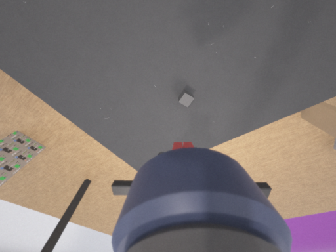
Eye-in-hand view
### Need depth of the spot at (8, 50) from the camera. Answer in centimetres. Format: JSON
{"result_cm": 25.9}

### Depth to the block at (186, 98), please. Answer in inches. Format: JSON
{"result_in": 11.3}

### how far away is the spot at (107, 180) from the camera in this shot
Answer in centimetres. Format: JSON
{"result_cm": 211.3}

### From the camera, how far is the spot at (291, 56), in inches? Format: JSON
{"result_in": 10.2}

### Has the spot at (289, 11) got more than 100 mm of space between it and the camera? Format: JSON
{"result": true}

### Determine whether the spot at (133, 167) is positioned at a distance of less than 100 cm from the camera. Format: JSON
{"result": true}

